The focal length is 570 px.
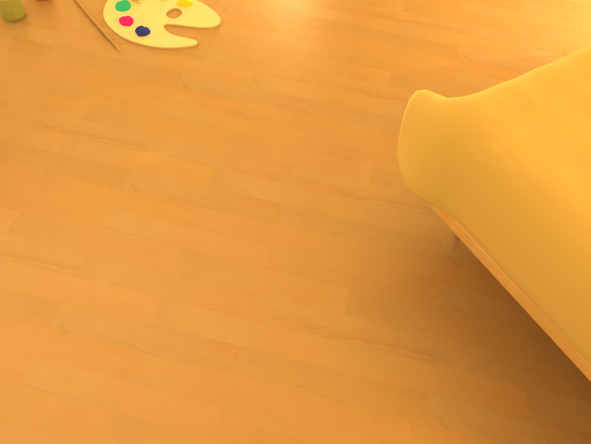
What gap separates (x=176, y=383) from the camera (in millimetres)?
1145

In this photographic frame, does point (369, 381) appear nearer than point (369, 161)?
Yes

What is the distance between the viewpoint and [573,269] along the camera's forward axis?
2.99ft

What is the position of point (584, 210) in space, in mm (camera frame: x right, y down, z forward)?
(471, -19, 932)

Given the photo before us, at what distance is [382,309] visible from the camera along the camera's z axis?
1.28 meters

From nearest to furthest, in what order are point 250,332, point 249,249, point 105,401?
1. point 105,401
2. point 250,332
3. point 249,249

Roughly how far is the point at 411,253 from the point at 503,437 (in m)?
0.44

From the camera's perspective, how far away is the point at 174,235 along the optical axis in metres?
1.35

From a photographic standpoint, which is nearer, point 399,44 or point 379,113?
point 379,113

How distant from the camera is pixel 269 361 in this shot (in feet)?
3.89

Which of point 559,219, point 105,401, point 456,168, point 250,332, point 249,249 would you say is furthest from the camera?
point 249,249

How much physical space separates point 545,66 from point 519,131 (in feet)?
0.75

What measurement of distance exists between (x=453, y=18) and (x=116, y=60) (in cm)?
112

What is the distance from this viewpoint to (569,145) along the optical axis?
3.33ft

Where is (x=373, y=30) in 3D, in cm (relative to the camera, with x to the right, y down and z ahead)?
(25, -63, 186)

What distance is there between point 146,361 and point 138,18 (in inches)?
44.8

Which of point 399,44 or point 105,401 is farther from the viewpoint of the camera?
point 399,44

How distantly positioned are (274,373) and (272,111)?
0.76 meters

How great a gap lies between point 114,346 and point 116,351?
0.01 metres

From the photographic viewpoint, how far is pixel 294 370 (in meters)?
1.18

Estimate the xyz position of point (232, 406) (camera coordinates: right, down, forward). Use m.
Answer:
(-0.12, 0.36, 1.13)

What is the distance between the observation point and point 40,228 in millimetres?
1330

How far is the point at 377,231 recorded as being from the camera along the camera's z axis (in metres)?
1.40
